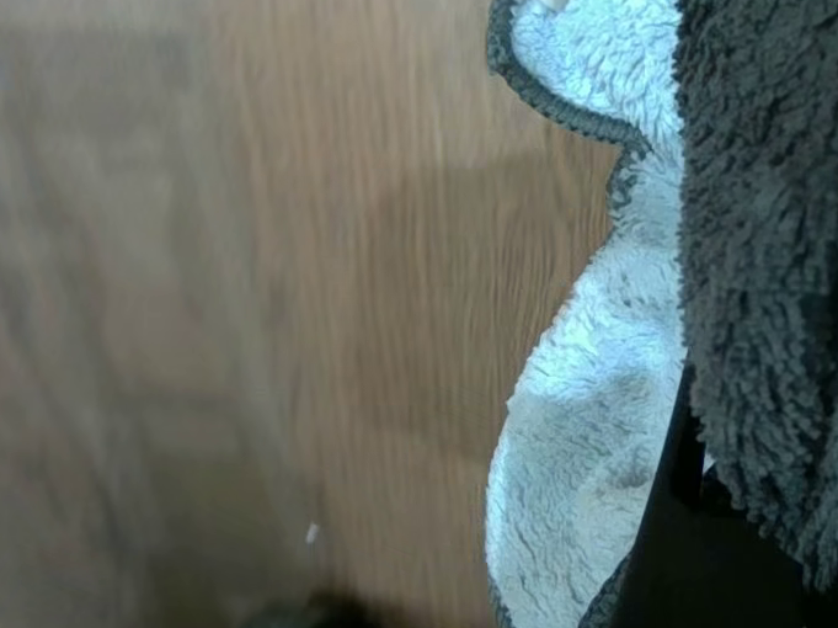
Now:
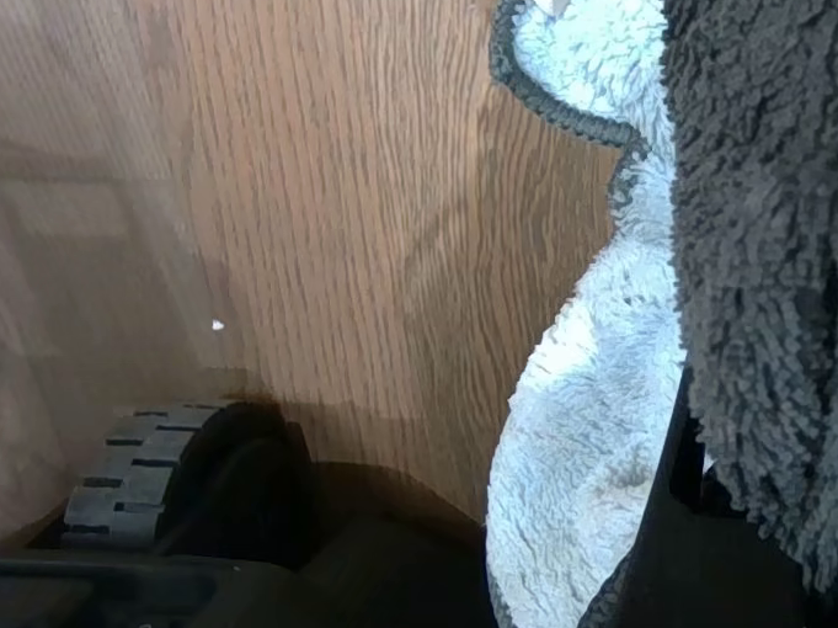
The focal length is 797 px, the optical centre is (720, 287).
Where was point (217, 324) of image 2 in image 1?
[310, 535]
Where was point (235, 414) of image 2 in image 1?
[325, 625]
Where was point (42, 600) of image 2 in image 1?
out of view
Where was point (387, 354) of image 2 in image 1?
[462, 566]
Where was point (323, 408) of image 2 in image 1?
[401, 609]
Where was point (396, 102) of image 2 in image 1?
[481, 359]
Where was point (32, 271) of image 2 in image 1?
[157, 482]
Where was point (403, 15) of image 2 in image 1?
[490, 288]
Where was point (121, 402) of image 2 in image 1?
[223, 593]
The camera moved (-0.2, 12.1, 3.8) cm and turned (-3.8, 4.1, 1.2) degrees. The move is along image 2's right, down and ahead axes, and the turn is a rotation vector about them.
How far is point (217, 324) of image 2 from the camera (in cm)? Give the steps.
In image 1: (310, 535)
Lens distortion: small
With the camera's turn undone = (310, 535) rotated by (3.8, -4.1, -1.2) degrees = (249, 496)
Shift in y = 496 − 324 = 172 px
Pixels from centre = 496 − 287 = 209 px
Depth = (focal length × move down − pixels from centre × move ahead) / shift = (797 × 12.1 − 209 × 3.8) / 172 = (9643.7 − 794.2) / 172 = 8849.5 / 172 = 51.5 cm
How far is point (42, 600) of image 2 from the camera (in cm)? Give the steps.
In image 1: out of view, so can't triangulate
Depth by eye ≈ 32.9 cm
